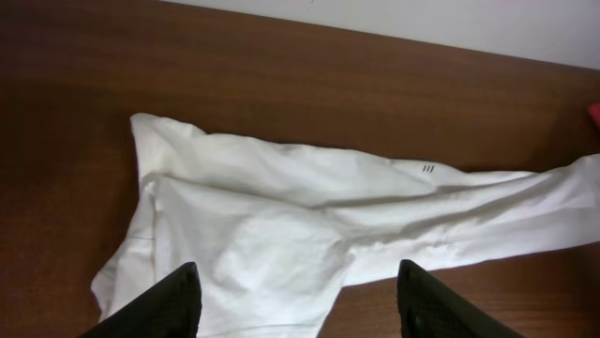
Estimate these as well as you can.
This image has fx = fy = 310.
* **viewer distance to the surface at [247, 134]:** 35.6 centimeters
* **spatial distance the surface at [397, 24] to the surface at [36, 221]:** 51.0 centimeters
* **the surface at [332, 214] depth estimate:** 33.7 centimeters
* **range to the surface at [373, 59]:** 45.7 centimeters
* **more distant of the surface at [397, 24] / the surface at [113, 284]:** the surface at [397, 24]
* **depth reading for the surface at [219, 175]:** 32.1 centimeters
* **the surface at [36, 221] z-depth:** 27.0 centimeters
